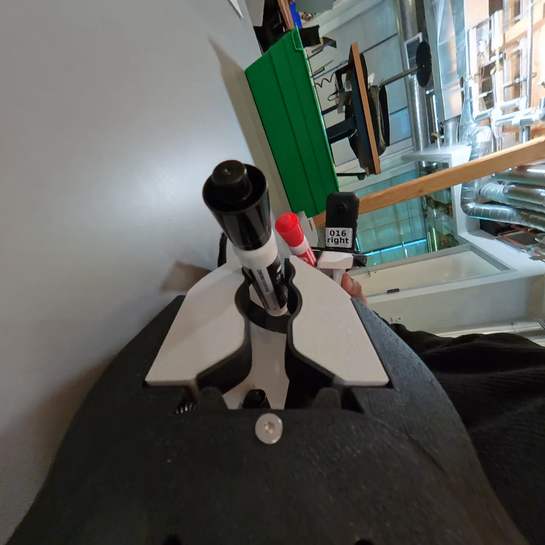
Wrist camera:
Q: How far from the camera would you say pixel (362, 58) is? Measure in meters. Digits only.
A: 1.416
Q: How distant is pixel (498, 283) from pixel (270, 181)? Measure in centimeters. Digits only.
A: 335.4
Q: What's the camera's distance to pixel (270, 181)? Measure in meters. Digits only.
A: 0.390
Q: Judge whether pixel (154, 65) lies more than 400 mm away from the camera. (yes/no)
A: no
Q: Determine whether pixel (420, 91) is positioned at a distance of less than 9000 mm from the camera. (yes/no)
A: yes
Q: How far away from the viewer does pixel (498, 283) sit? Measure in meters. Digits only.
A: 2.564
